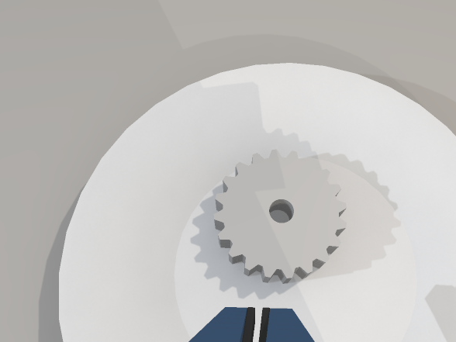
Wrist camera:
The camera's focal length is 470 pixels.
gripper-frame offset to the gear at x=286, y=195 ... right 1 cm, up 1 cm, forward 6 cm
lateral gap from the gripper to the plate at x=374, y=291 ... right 4 cm
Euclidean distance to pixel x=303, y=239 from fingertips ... 5 cm
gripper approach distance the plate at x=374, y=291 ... 5 cm
